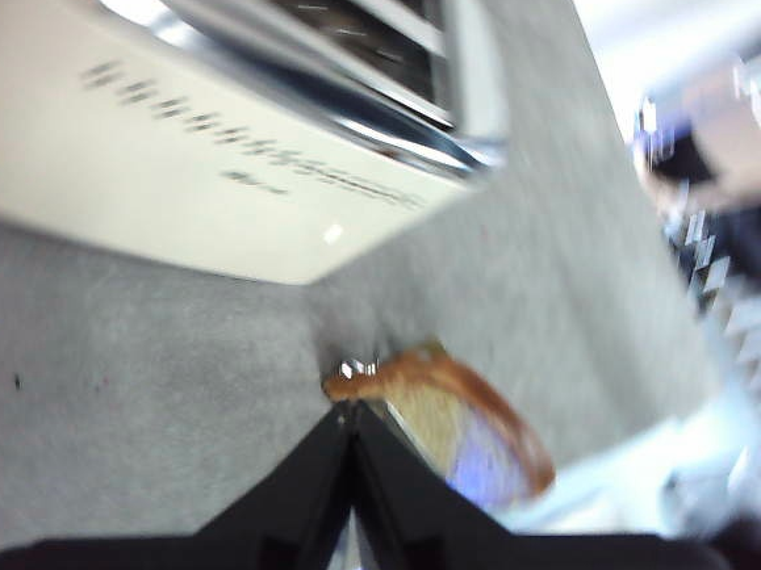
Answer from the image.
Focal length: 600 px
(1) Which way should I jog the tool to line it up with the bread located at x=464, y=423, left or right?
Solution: Right, judging by the image.
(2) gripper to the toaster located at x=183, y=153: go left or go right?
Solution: left
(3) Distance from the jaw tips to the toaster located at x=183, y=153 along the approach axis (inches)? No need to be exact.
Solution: 6 inches.
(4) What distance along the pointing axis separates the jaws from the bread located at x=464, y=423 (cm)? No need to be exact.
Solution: 25 centimeters along the approach axis.
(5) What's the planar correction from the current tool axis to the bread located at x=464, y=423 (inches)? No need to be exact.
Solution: It's 3 inches to the right and 6 inches down.
